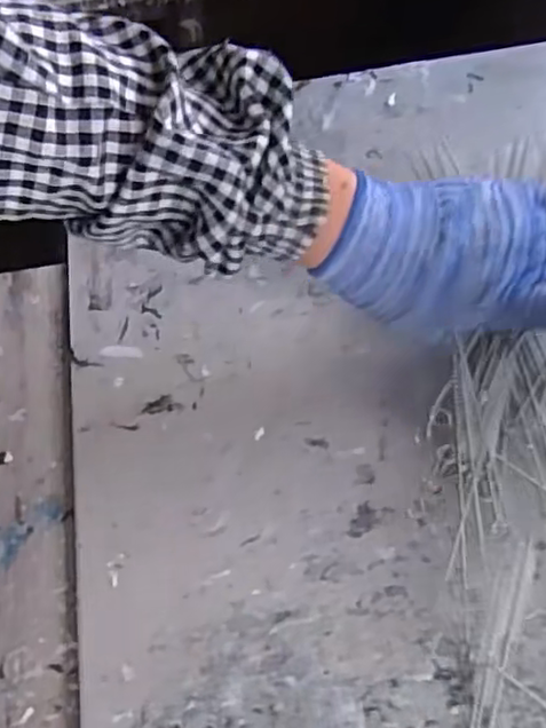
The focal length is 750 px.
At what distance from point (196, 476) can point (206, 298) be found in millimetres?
127

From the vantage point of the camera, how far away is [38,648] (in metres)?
0.39

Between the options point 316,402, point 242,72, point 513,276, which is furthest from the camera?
point 316,402

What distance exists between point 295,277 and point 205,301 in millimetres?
62

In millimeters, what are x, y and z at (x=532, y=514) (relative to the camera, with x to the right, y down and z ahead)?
(131, 77, 410)

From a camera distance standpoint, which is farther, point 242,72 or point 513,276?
point 513,276

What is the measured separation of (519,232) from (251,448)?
183 mm

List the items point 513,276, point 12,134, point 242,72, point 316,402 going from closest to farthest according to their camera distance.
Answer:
point 12,134 → point 242,72 → point 513,276 → point 316,402

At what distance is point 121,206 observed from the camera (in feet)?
1.13

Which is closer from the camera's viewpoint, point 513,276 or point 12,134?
point 12,134

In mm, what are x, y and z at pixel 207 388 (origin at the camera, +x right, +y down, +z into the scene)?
(-41, 14, 456)

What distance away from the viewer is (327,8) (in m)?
0.79

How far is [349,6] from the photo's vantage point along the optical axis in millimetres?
790

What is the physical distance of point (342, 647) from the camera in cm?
37.6

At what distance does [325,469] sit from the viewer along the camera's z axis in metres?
0.43

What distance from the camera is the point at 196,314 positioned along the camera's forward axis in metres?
0.49

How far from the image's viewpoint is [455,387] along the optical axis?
1.383ft

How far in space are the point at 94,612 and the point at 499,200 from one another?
0.30 metres

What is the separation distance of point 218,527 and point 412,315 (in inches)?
6.09

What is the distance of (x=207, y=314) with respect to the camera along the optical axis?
19.13 inches

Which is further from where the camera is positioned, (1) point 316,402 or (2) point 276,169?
(1) point 316,402

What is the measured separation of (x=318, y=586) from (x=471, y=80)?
0.42m

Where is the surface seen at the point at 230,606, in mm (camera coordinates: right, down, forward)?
(-23, 122, 387)
